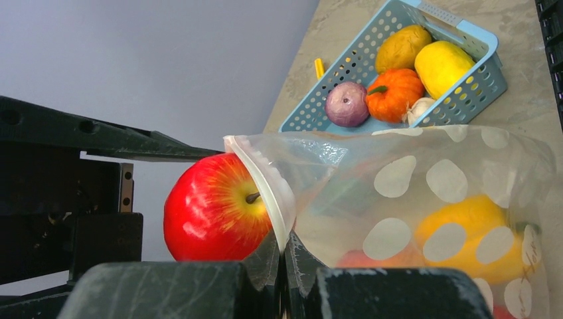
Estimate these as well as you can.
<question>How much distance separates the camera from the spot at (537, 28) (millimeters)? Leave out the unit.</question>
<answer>341</answer>
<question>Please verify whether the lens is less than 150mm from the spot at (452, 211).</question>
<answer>no</answer>
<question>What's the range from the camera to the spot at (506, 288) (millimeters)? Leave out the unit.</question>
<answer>225</answer>
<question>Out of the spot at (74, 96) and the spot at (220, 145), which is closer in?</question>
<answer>spot at (74, 96)</answer>
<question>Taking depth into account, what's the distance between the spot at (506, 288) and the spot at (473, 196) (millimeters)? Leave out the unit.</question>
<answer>87</answer>
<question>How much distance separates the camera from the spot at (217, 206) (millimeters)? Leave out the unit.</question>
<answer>146</answer>
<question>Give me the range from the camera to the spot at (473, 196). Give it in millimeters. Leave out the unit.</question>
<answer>206</answer>
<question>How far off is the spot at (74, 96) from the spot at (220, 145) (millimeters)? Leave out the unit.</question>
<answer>313</answer>
